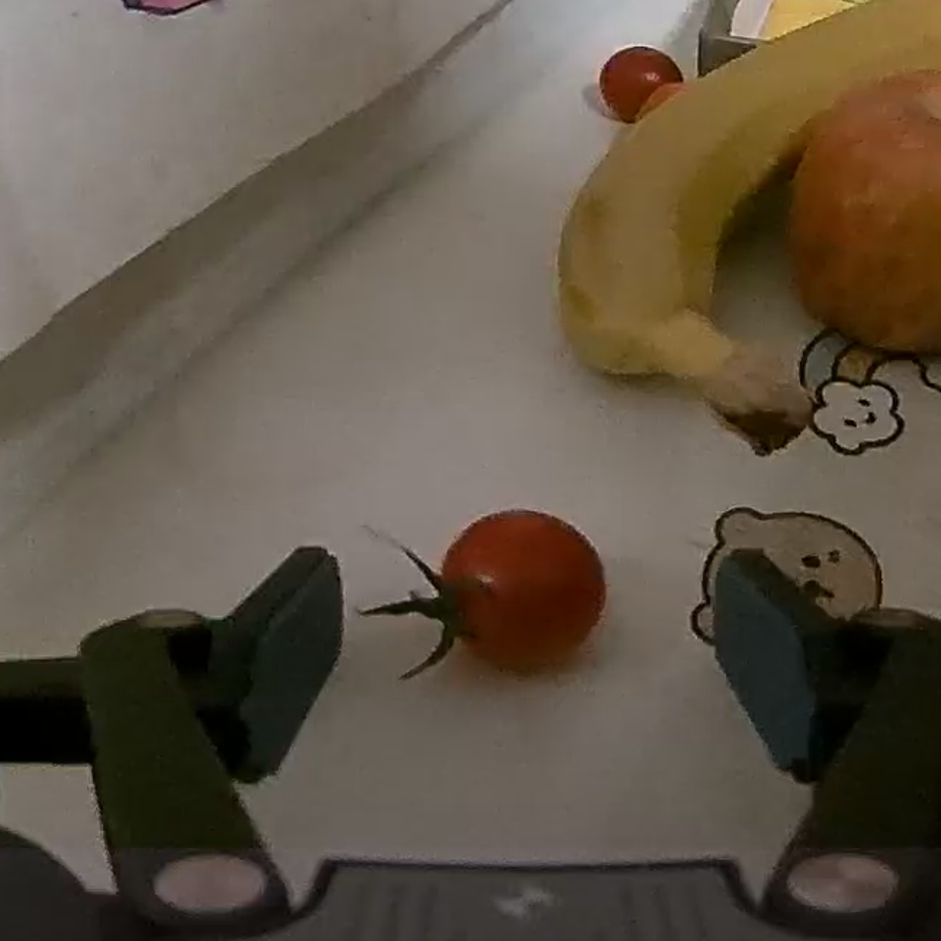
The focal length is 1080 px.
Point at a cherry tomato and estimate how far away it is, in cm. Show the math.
Position in the image: (520, 584)
Opposite edges: (461, 534), (517, 671)
Apparent size = sqrt((517 - 461)^2 + (671 - 534)^2) = 148 px
Physical size ≈ 2.3 cm
Distance from the camera = focal length * physical size / apparent size = 1080 * 2.3 / 148 = 16.8 cm
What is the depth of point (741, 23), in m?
0.367
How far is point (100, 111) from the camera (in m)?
0.178
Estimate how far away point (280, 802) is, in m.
0.144
